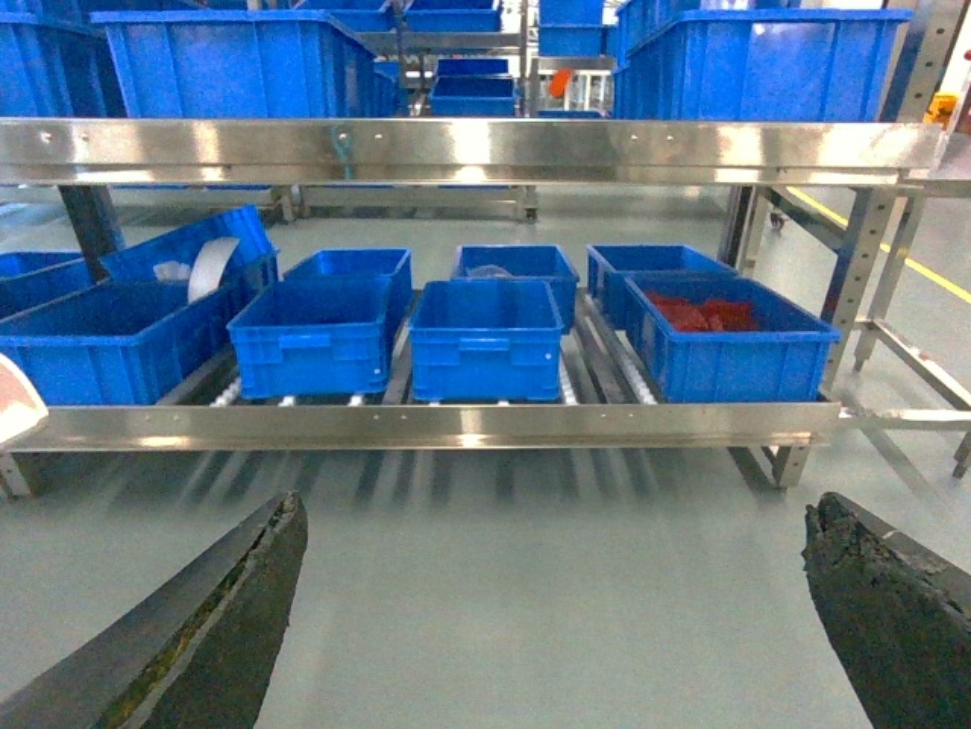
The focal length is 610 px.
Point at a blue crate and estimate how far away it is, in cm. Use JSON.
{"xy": [493, 312], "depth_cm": 164.2}
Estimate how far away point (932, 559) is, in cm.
8.5
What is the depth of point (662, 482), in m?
1.59
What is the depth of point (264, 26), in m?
0.91
